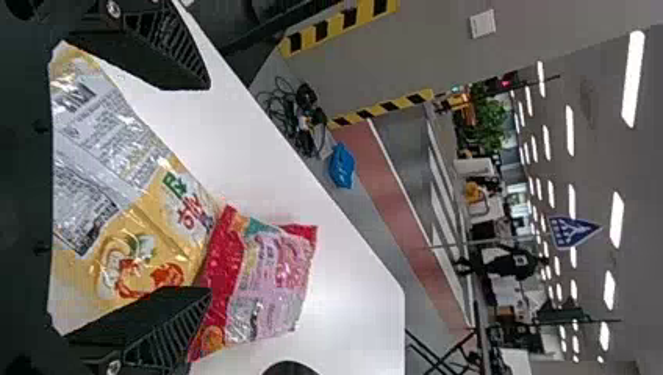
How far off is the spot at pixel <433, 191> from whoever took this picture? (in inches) roughly 233.4 inches
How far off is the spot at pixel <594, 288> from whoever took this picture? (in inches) roughly 298.3 inches
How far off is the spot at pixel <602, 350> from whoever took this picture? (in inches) roughly 301.4 inches
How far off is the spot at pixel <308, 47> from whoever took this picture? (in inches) roughly 84.0 inches
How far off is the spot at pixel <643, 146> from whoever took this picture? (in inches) roughly 158.7 inches
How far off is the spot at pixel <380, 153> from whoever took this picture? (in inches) roughly 124.3 inches
